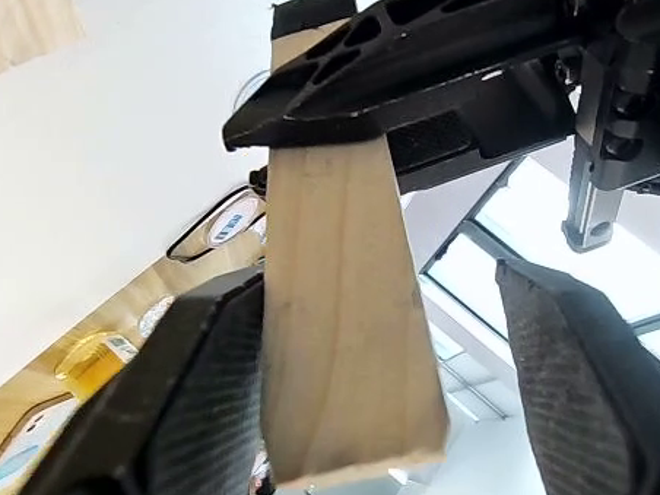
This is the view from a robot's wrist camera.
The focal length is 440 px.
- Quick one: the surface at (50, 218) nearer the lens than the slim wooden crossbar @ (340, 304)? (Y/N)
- N.
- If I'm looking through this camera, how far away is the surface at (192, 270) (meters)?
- 0.583 meters.
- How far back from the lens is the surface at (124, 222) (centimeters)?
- 39.5 centimeters.
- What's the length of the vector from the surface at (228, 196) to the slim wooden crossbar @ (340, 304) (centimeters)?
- 43.3 centimeters.
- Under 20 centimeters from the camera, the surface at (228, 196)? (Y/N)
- N.
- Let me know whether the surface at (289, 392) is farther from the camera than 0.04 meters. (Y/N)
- Y.
